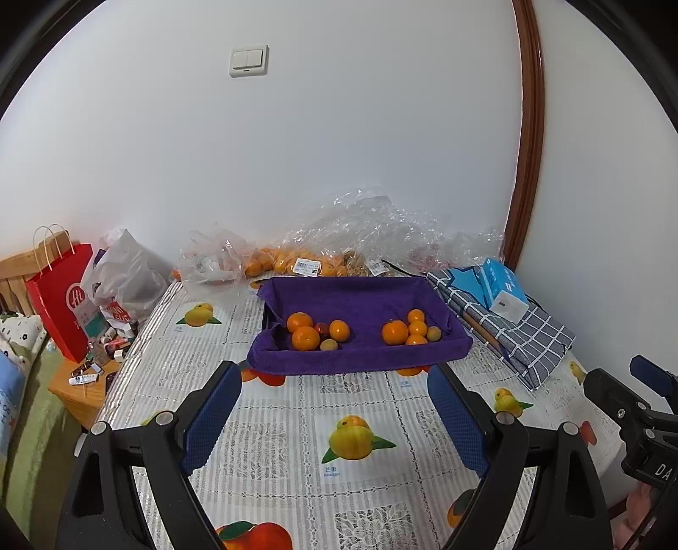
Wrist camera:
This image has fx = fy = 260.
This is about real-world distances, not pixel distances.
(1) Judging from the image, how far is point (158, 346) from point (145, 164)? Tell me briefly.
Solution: Best guess: 48.5cm.
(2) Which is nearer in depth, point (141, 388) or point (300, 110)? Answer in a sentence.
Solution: Point (141, 388) is closer.
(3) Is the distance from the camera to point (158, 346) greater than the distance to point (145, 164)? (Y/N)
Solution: N
